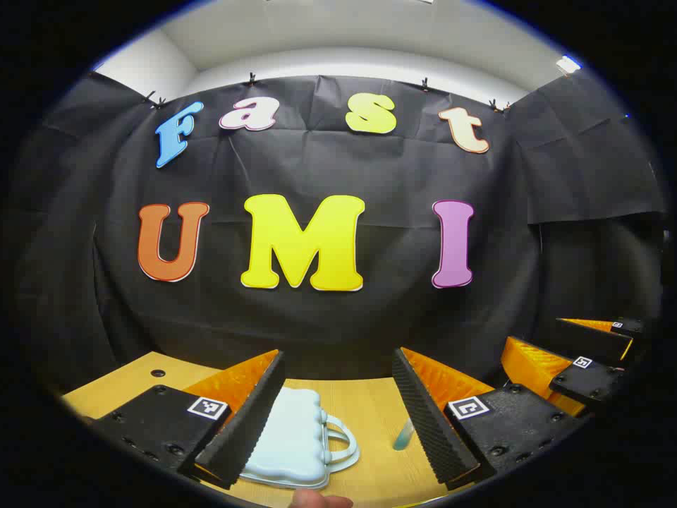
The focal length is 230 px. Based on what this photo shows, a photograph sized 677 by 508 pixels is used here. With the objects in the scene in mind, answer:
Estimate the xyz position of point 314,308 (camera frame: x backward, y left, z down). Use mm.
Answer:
(-538, 59, 154)

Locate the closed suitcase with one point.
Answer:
(290, 441)

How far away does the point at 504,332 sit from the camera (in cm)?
55.2

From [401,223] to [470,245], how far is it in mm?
226

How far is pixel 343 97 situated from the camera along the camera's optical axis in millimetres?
586

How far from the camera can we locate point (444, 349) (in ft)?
1.832

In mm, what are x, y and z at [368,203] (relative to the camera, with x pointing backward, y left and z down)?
(-563, -77, -149)

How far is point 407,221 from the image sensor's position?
562 mm

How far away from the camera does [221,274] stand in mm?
536

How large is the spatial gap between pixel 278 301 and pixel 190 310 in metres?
0.283

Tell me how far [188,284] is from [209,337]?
18.0 centimetres

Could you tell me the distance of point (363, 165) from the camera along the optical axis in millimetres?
571

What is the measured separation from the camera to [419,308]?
0.552 metres

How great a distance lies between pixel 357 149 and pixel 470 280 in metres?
0.540

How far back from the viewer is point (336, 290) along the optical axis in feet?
1.780
